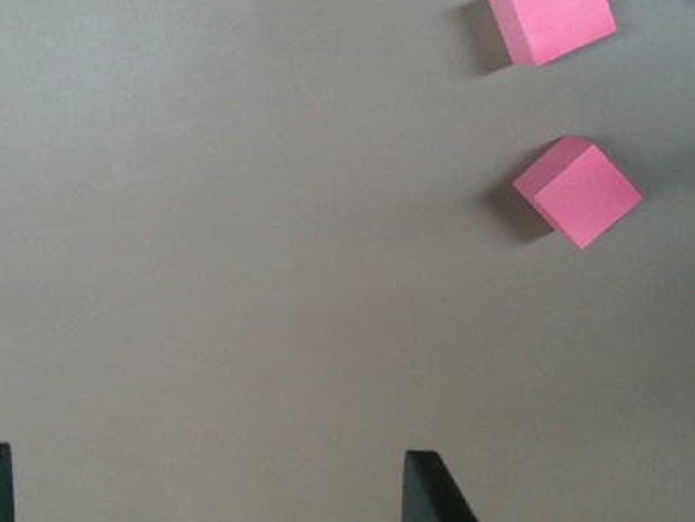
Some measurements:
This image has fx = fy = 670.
So is the pinkish-red block seen at (x=556, y=11) left of the fingers, or right of them?
(A) right (B) left
(A) right
Vertical offset of the pinkish-red block seen at (x=556, y=11) w.r.t. gripper axis, end-effector frame.
(A) 194 millimetres down (B) 194 millimetres up
(B) 194 millimetres up
Approach-axis distance from fingertips to the pinkish-red block seen at (x=556, y=11), please.
(A) 216 millimetres (B) 333 millimetres
(B) 333 millimetres
